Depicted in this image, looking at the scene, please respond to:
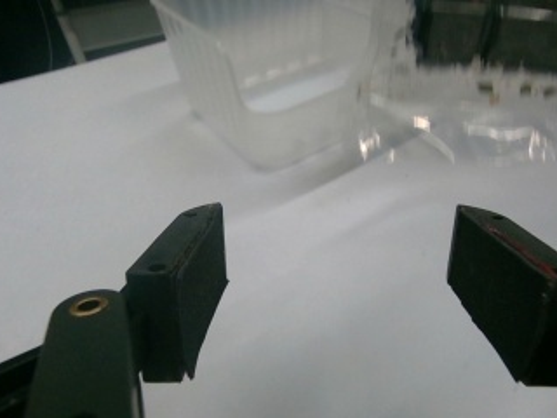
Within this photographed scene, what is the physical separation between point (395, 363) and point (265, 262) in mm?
88

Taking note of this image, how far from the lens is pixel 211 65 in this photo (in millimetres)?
243

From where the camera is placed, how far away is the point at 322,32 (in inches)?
14.86

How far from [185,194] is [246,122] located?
66mm

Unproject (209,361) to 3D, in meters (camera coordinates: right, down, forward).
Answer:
(-0.032, 0.072, 0.181)

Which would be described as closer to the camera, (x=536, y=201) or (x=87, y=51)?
(x=536, y=201)

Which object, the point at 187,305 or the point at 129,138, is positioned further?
the point at 129,138

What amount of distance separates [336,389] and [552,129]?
0.288 metres

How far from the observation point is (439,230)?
231mm

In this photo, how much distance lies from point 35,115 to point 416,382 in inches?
14.52

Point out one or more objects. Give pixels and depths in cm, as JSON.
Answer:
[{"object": "tub", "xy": [281, 79], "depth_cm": 37.6}]

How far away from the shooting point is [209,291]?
0.088 meters

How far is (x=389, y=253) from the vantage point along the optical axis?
0.722ft

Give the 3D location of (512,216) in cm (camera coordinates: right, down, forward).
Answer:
(15.3, 0.5, 23.7)

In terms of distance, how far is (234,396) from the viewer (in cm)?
16.9

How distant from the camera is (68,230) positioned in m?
0.245

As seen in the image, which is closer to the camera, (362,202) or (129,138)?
(362,202)

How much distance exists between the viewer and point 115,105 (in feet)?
1.162
